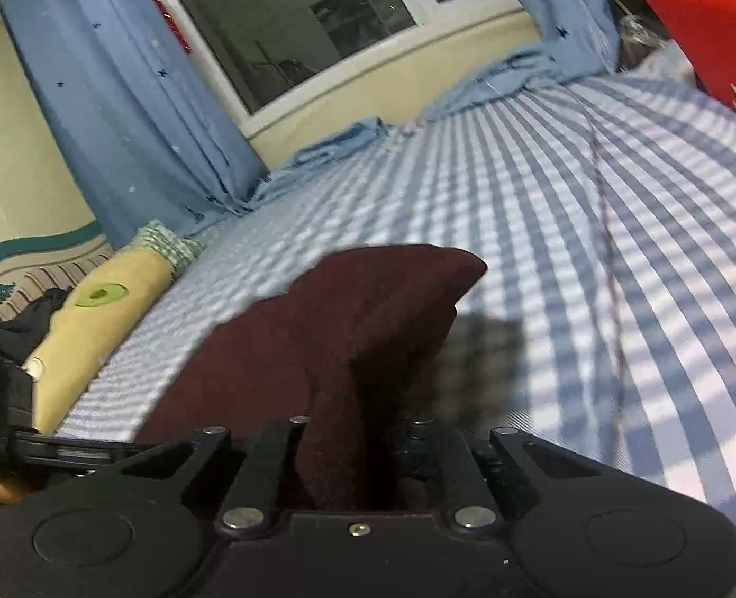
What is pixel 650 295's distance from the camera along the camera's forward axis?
21.0 centimetres

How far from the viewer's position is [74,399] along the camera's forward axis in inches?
26.32

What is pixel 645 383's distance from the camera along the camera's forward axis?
16.8cm

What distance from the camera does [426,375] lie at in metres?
0.264

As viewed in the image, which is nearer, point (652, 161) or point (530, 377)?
point (530, 377)

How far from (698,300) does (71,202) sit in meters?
2.189

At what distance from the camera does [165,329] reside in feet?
2.348

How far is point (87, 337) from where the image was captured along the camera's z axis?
29.95 inches

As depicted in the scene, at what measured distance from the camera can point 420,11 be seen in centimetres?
112.6

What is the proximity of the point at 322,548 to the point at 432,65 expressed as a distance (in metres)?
1.425

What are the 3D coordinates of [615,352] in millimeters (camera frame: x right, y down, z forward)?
(136, 28, 185)

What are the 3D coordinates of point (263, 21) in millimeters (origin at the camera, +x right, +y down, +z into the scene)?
(-416, -1124, 1267)

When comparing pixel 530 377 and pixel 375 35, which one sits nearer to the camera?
pixel 530 377

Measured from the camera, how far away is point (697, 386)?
146 millimetres

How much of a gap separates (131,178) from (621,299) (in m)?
1.896

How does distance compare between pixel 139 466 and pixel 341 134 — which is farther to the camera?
pixel 341 134

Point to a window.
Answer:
[302, 17]

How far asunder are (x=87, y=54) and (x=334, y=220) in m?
1.513
